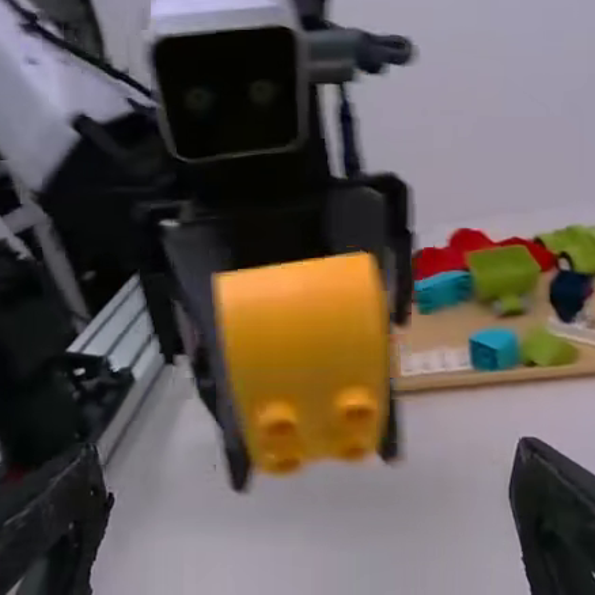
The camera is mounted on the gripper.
The real width of the held block at 307,356 is roughly 0.032 m.
